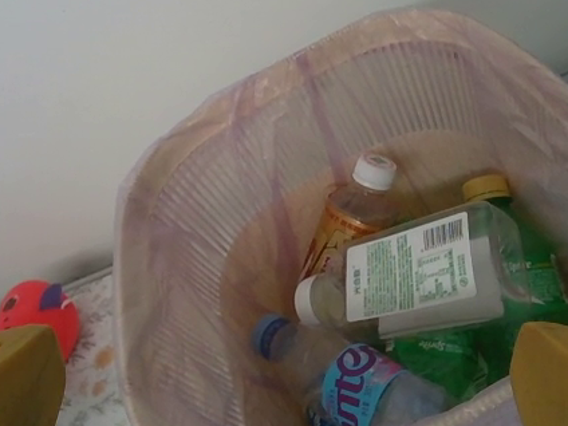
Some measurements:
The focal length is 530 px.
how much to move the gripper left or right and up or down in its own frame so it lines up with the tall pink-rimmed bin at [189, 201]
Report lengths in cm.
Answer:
Left: 6.3 cm, then down: 10.7 cm
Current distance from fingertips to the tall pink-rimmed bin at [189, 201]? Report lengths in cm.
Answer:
Approximately 26.1 cm
